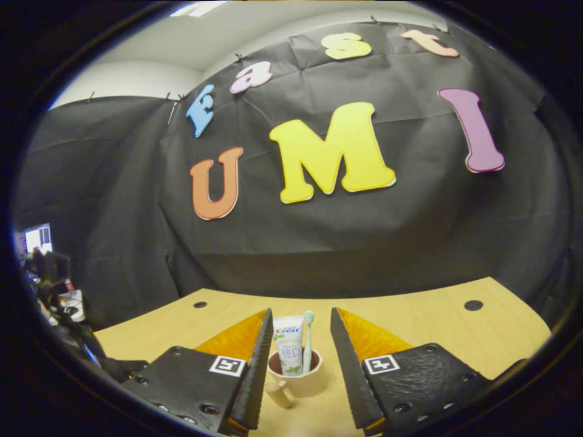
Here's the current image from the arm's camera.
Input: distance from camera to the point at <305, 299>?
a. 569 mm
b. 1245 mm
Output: a
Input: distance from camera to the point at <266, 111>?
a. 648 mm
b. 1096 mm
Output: a
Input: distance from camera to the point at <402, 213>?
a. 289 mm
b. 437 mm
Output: b
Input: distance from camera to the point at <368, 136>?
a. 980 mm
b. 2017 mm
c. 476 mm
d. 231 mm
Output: c
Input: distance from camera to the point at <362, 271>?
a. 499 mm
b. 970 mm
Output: a
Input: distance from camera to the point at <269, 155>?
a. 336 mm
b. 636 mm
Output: b
